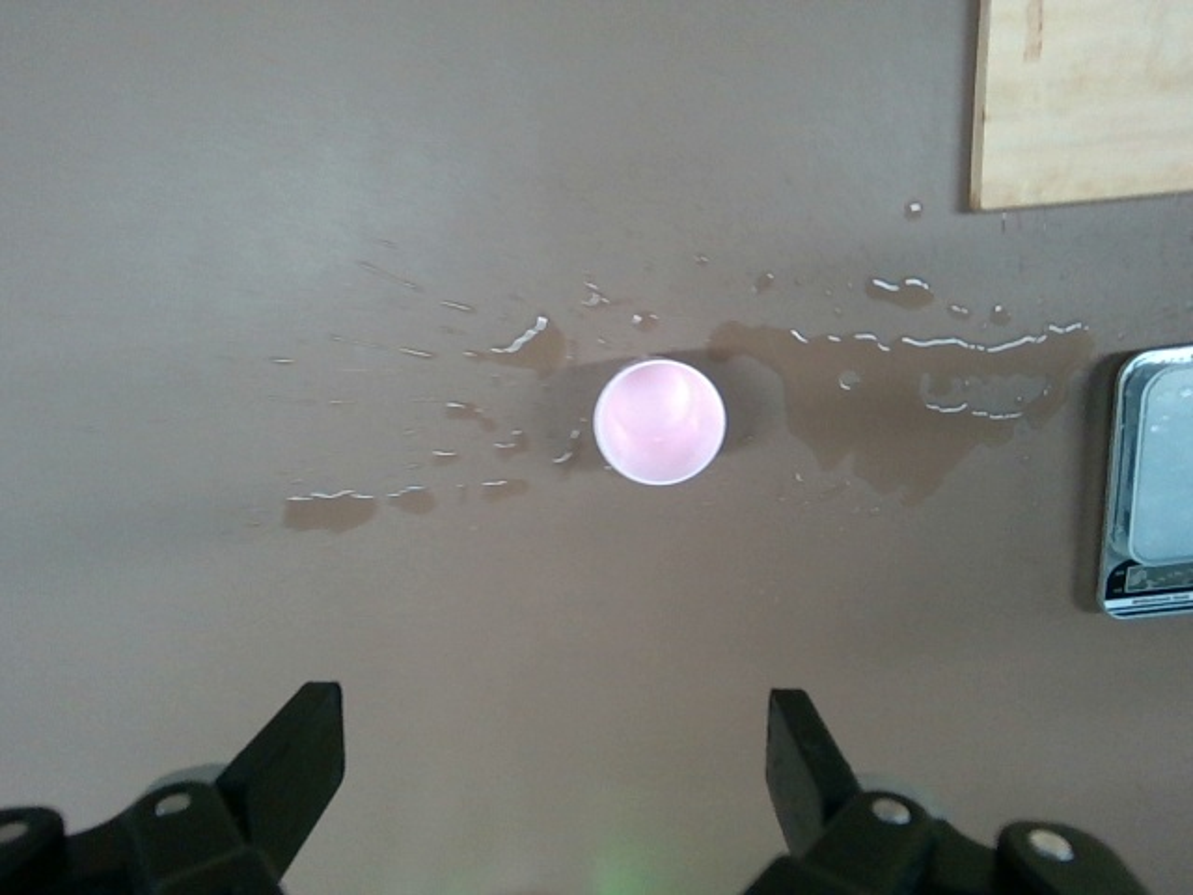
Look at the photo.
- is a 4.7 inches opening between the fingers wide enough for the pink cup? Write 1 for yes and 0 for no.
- 1
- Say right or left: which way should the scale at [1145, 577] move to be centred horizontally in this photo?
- left
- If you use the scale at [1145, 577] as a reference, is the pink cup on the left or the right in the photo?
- left
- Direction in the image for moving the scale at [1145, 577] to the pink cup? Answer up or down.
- up
